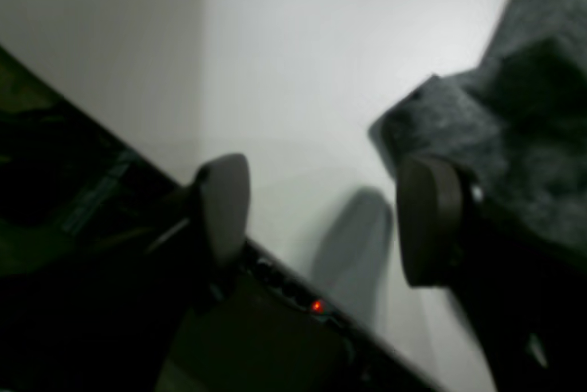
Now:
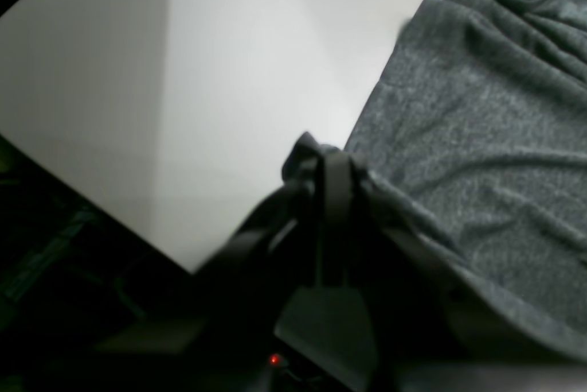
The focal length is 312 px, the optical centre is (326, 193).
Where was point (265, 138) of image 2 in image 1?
[340, 60]
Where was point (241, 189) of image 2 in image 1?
[306, 138]
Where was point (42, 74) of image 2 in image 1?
out of view
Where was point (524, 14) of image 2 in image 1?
out of view
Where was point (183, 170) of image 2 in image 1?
[221, 108]
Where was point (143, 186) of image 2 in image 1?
[165, 132]
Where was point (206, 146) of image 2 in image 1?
[252, 71]
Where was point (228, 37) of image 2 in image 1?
out of view
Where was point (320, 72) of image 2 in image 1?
out of view
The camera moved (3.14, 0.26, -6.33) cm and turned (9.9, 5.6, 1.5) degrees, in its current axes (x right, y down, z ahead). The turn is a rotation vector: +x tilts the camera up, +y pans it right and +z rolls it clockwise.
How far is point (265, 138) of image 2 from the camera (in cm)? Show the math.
Same point in image 1: (340, 60)
Lens distortion: small
With the camera's turn undone = (340, 60) rotated by (-9.9, -5.6, -1.5) degrees = (307, 120)
Disparity in x = 307 − 265 = 42 px
Pixels from centre = 307 − 326 = -19 px
Depth = (focal length × move right − pixels from centre × move ahead) ÷ disparity = (312 × 3.14 − (-19) × (-6.33)) ÷ 42 = (979.68 − 120.27) ÷ 42 = 859.41 ÷ 42 = 20.5 cm
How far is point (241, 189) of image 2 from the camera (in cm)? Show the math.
Same point in image 1: (306, 138)
Lens distortion: small
With the camera's turn undone = (306, 138) rotated by (-9.9, -5.6, -1.5) degrees = (275, 193)
Disparity in x = 275 − 241 = 34 px
Pixels from centre = 275 − 326 = -51 px
Depth = (focal length × move right − pixels from centre × move ahead) ÷ disparity = (312 × 3.14 − (-51) × (-6.33)) ÷ 34 = (979.68 − 322.83) ÷ 34 = 656.85 ÷ 34 = 19.3 cm
